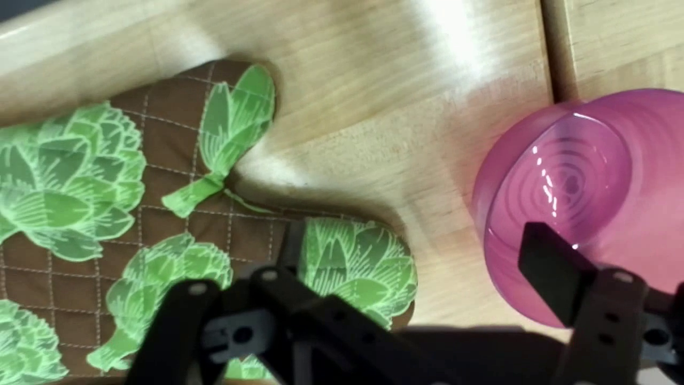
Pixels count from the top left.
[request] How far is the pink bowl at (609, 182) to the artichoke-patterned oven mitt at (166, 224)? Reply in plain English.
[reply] I get 24.1 centimetres.
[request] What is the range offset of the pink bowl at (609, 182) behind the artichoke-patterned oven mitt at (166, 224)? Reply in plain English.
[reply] Looks like 4.1 centimetres.
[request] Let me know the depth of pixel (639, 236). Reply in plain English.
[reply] Depth: 24.1 centimetres.
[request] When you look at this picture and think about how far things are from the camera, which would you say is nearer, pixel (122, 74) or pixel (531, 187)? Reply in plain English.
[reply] pixel (122, 74)
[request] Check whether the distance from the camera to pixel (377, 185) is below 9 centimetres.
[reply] No
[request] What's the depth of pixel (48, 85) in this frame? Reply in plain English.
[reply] The camera is 18.7 centimetres from pixel (48, 85).
